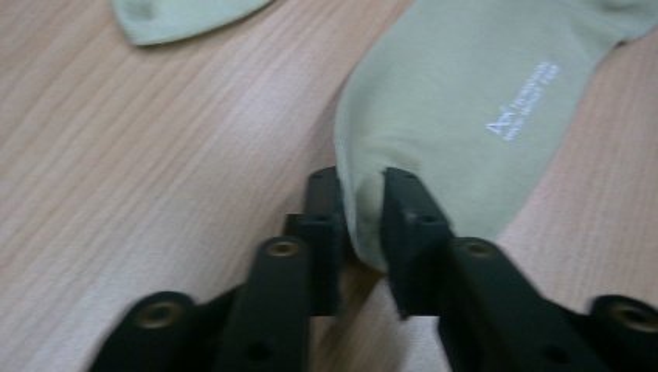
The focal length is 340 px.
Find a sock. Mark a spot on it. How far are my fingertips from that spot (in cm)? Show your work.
Where the fingertips would meet: at (357, 208), depth: about 11.4 cm
Sock: at (464, 89), depth: about 11.8 cm
Ahead = object depth - fingertip depth = 11.8 - 11.4 = 0.4 cm
Right of the fingertips: about 3.8 cm
Down from the fingertips: about -4.2 cm
Straight-line distance = sqrt(ahead^2 + right^2 + down^2) = sqrt(0.4^2 + 3.8^2 + (-4.2)^2) = 5.7 cm
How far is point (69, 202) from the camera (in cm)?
10.9
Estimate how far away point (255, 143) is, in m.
0.121
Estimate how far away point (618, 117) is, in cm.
13.4
